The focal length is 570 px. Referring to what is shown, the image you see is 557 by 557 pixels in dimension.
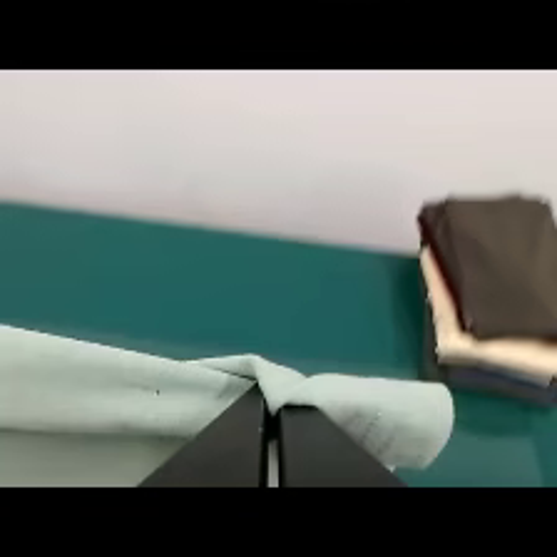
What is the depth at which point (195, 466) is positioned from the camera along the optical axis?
111 millimetres

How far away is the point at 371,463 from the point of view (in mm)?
111

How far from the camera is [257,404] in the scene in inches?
5.74

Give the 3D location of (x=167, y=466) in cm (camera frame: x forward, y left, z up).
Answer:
(11.2, 1.5, -3.1)

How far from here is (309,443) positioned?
12.1cm

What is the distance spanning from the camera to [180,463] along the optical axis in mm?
112

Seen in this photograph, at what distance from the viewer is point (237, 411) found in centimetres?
14.0

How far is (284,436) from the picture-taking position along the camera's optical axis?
5.08 inches

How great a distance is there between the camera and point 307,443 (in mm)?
121

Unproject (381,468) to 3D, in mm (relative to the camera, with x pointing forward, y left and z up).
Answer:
(108, -27, -30)

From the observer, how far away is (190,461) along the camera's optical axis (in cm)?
11.3
